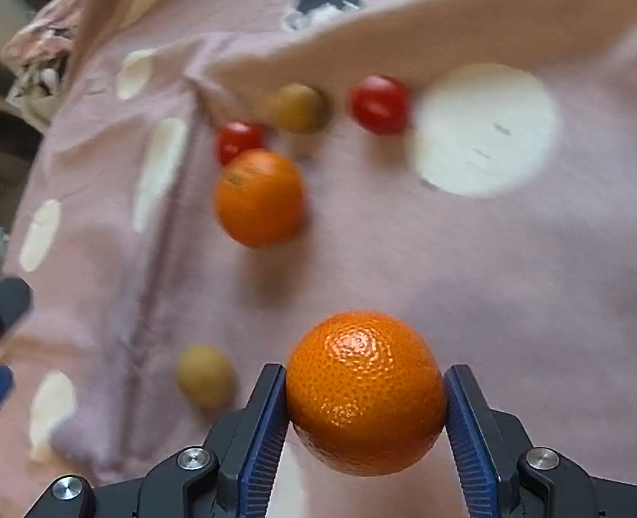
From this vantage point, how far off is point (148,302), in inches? Roughly 7.8 in.
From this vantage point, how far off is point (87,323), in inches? Roughly 10.3 in.
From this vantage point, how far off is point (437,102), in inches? Roughly 7.5 in.
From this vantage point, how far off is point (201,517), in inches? Roughly 2.6 in.
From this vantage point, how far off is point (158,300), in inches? Roughly 8.0 in.
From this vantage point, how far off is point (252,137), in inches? Roughly 8.8 in.
